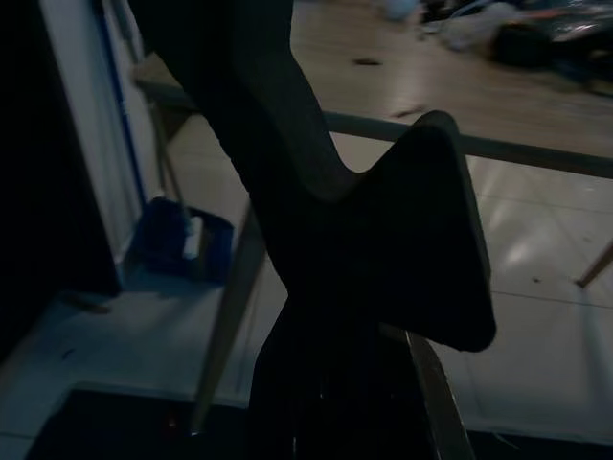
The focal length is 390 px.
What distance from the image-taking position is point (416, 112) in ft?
1.181

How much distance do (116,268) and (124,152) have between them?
0.296 meters

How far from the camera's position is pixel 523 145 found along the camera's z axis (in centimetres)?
33.7

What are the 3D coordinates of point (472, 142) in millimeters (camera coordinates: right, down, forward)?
(141, -76, 341)

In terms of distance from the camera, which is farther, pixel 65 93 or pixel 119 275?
pixel 119 275

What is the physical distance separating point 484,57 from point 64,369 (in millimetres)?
1028

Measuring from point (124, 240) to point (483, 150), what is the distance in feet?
3.101

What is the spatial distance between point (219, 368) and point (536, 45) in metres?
0.713

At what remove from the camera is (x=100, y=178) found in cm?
88.7

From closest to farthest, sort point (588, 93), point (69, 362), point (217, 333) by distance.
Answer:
point (588, 93)
point (217, 333)
point (69, 362)

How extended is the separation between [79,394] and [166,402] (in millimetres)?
187

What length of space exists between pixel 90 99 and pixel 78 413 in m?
0.659

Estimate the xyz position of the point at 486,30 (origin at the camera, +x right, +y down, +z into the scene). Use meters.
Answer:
(0.256, -0.291, 0.572)

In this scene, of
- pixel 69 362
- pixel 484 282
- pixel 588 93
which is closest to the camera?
pixel 484 282

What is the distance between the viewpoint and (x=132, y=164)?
1.012 metres

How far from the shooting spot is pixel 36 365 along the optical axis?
2.888 ft

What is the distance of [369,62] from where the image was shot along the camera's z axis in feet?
1.555

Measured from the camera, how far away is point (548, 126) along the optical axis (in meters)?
0.373

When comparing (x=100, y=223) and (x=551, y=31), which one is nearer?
(x=551, y=31)

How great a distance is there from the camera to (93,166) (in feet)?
2.809

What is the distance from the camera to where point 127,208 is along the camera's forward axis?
3.371ft

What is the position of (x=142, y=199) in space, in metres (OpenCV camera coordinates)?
(-0.469, -0.084, 1.096)

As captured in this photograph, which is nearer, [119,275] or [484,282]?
[484,282]
